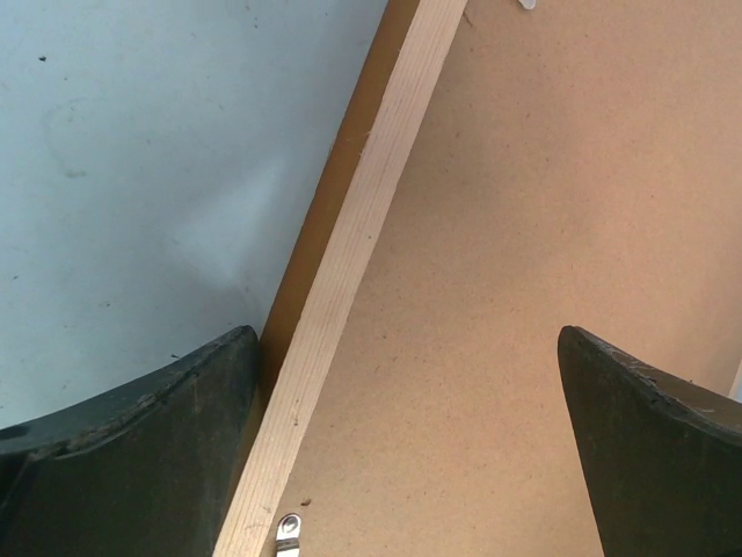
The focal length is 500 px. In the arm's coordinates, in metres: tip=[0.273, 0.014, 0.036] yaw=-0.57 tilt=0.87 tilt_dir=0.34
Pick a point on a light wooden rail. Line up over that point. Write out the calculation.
Light wooden rail: pixel (365, 219)
Going straight down, the gripper lands at: (375, 322)
Offset right in the image ~ -0.005 m
Offset up in the image ~ 0.035 m
Image right, in the arm's axes = (cos(yaw), sin(yaw)) = (cos(-0.57), sin(-0.57)) = (0.842, -0.540)
Image up, in the arm's axes = (-sin(yaw), cos(yaw)) = (0.540, 0.842)
Move = offset right * image right + offset up * image up = -0.005 * (0.842, -0.540) + 0.035 * (0.540, 0.842) = (0.015, 0.032) m
Target = tip + move = (0.273, 0.014) + (0.015, 0.032) = (0.288, 0.046) m
Distance to move = sqrt(0.015**2 + 0.032**2) = 0.035 m
Already lined up (within 0.02 m)? 0.035 >= 0.02, so no
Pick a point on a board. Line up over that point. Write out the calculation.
Board: pixel (596, 175)
Going straight down, the gripper lands at: (375, 322)
Offset right in the image ~ 0.113 m
Offset up in the image ~ 0.045 m
Image right, in the arm's axes = (cos(yaw), sin(yaw)) = (cos(-0.57), sin(-0.57)) = (0.842, -0.540)
Image up, in the arm's axes = (-sin(yaw), cos(yaw)) = (0.540, 0.842)
Move = offset right * image right + offset up * image up = 0.113 * (0.842, -0.540) + 0.045 * (0.540, 0.842) = (0.119, -0.023) m
Target = tip + move = (0.273, 0.014) + (0.119, -0.023) = (0.392, -0.009) m
Distance to move = sqrt(0.119**2 + (-0.023)**2) = 0.121 m
Already lined up (within 0.02 m)? 0.121 >= 0.02, so no
